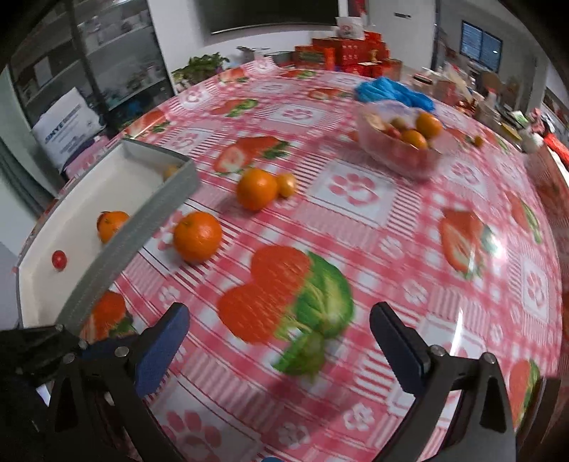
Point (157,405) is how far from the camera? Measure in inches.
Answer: about 4.1 in
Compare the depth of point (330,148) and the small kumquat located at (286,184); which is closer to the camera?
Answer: the small kumquat located at (286,184)
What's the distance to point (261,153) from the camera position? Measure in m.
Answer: about 0.234 m
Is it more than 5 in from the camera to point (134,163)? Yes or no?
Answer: yes
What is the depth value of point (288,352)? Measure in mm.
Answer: about 122 mm
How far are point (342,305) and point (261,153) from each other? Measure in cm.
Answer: about 18.5 cm
